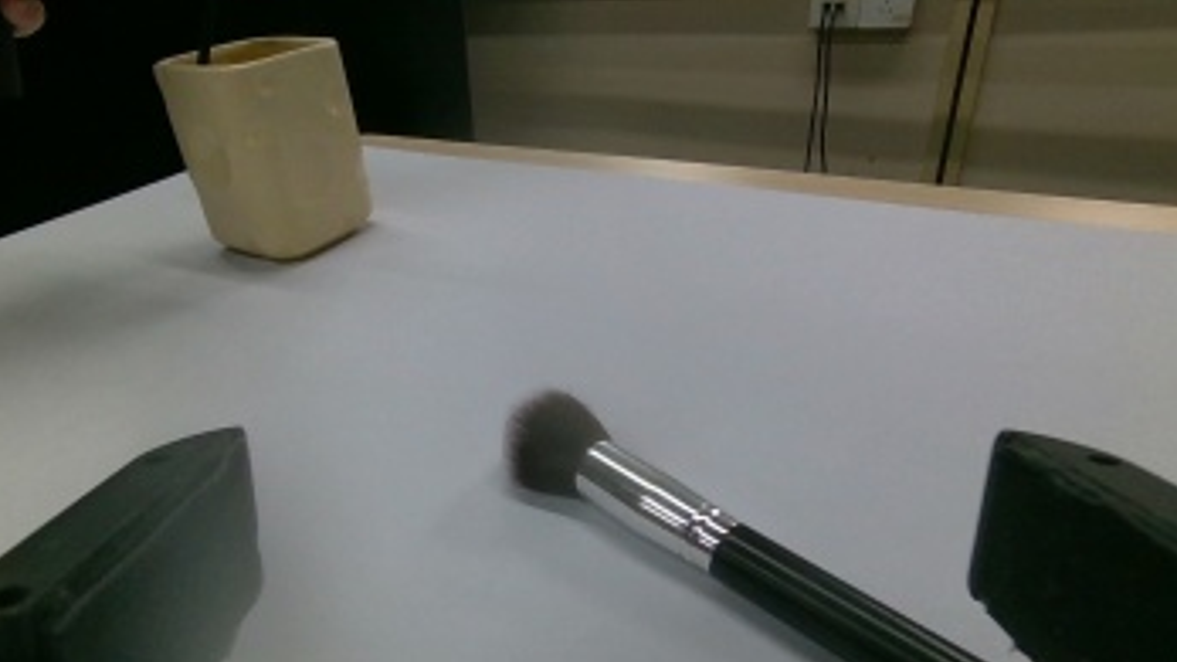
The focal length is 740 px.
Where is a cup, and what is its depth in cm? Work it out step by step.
Pixel: (259, 106)
Edge pixels: (189, 168), (354, 127)
Size in pixels = sqrt((354 - 189)^2 + (168 - 127)^2) = 170 px
Actual size: about 9.4 cm
Depth = focal length * actual size / size in pixels = 740 * 9.4 / 170 = 40.9 cm
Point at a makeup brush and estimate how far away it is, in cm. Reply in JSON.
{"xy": [568, 463], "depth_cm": 22.8}
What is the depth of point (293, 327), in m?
0.362
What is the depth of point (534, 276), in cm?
38.2
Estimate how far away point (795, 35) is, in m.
1.359
